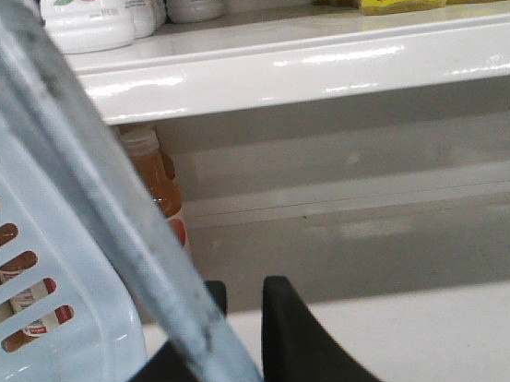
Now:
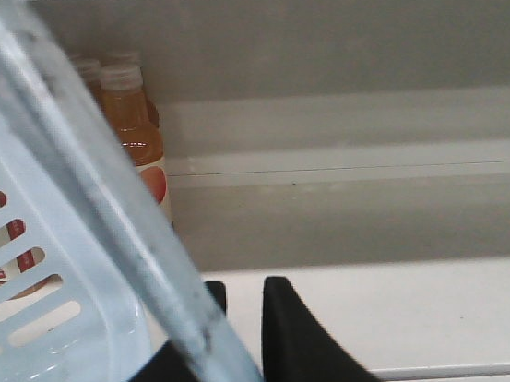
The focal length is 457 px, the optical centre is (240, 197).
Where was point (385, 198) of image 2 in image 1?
[392, 226]
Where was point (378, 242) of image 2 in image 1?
[387, 272]
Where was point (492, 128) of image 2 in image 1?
[489, 151]
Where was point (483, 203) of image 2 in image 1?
[486, 225]
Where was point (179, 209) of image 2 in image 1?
[198, 250]
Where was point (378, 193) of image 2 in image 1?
[385, 221]
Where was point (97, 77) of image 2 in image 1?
hidden
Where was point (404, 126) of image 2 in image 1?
[405, 156]
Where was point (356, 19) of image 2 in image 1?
hidden
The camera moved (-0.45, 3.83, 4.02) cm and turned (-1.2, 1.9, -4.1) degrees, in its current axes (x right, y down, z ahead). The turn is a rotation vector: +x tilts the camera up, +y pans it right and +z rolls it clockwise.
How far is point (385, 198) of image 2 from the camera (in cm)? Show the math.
Match in image 1: (392, 226)
Lens distortion: small
With the camera's turn undone = (392, 226) rotated by (1.2, -1.9, 4.1) degrees = (373, 226)
Shift in y = 226 - 198 = 28 px
Pixels from centre = 226 - 197 = 29 px
Depth = (focal length × move down - pixels from centre × move ahead) / shift = (457 × 3.83 - 29 × 4.02) / 28 = (1750.31 - 116.58) / 28 = 1633.73 / 28 = 58.3 cm
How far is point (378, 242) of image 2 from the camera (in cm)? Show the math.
Match in image 1: (387, 272)
Lens distortion: small
With the camera's turn undone = (387, 272) rotated by (1.2, -1.9, 4.1) degrees = (365, 271)
Shift in y = 271 - 242 = 29 px
Pixels from centre = 271 - 197 = 74 px
Depth = (focal length × move down - pixels from centre × move ahead) / shift = (457 × 3.83 - 74 × 4.02) / 29 = (1750.31 - 297.48) / 29 = 1452.83 / 29 = 50.1 cm
